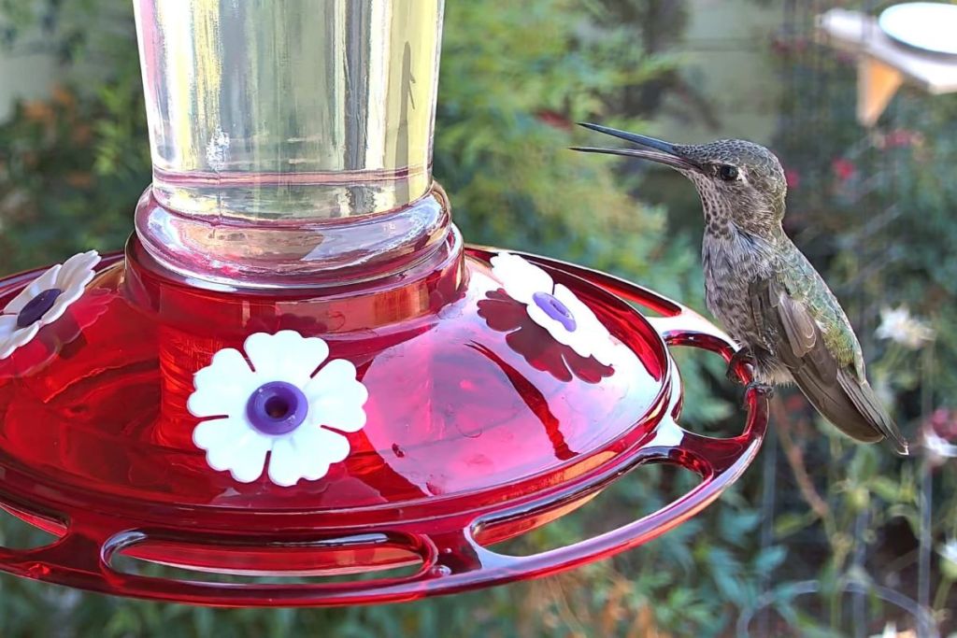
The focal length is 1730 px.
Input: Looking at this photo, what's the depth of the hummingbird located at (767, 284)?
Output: 32.1 centimeters.
